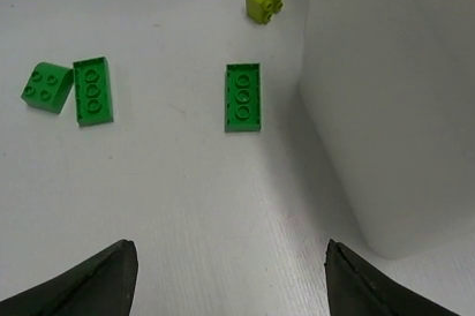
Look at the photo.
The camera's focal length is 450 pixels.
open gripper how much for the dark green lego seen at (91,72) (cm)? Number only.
3.4

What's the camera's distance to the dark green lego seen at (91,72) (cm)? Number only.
43.1

